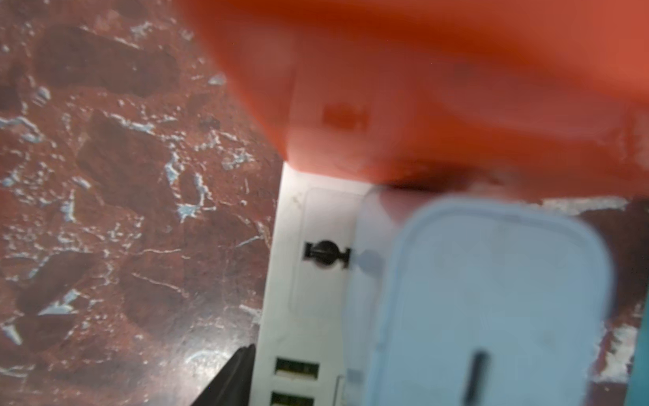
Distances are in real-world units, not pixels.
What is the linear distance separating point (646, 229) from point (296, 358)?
0.478 ft

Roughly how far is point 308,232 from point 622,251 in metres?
0.13

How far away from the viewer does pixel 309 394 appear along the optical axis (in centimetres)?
7.6

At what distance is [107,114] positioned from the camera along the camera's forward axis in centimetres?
10.6

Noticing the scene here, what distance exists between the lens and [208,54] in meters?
0.10

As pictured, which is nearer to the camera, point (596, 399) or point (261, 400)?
point (261, 400)

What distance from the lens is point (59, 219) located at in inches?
4.21

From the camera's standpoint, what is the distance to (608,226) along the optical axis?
4.07 inches

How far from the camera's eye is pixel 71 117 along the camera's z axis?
106 millimetres

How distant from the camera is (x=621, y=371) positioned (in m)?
0.10

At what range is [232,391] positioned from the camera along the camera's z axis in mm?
75

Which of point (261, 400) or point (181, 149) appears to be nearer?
point (261, 400)

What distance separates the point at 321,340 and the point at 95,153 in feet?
0.35

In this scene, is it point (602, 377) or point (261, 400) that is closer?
point (261, 400)

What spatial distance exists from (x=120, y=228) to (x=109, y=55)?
0.202ft

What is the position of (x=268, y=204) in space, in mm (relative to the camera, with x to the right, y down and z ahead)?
(-22, 1, 106)

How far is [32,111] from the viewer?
0.11 m

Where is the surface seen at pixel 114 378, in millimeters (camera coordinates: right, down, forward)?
(-83, 65, 107)

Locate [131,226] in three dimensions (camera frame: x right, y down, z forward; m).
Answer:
(-0.075, 0.009, 0.107)

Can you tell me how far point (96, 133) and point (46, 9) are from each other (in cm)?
4.7

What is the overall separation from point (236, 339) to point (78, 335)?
0.203ft
